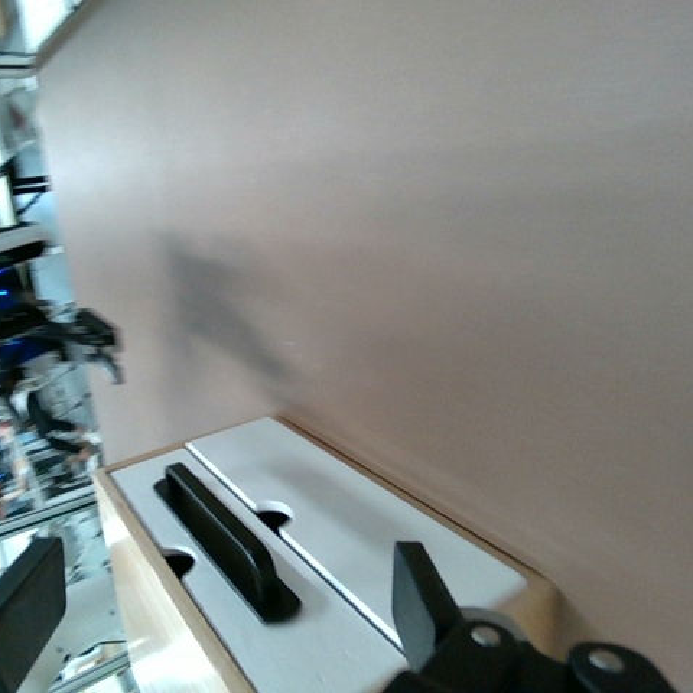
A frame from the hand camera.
<question>lateral delta fingertips to the handle</question>
<answer>Left: 1.4 cm</answer>
<question>How far ahead of the fingertips, along the gripper's axis, is the handle?</question>
<answer>21.1 cm</answer>
